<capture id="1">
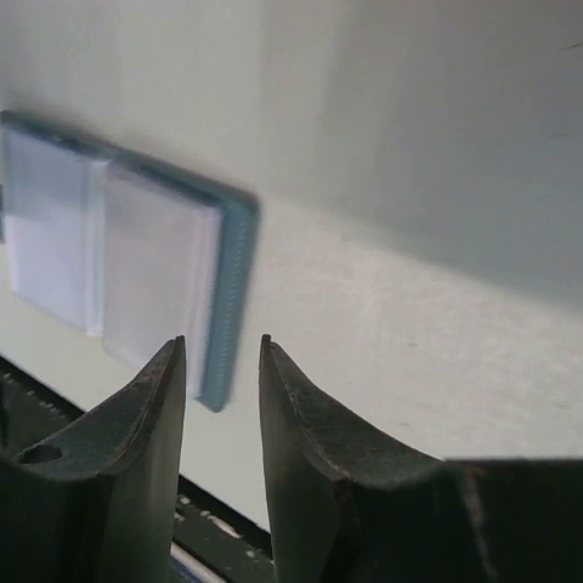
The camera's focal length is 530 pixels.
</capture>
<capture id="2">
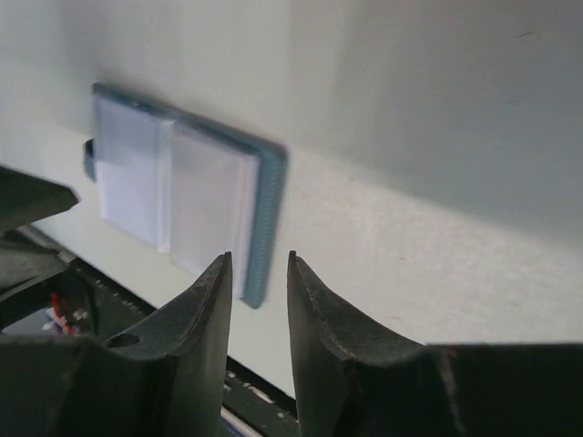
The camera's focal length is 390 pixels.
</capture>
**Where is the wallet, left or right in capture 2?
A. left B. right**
A

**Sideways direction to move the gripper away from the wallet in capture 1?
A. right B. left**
A

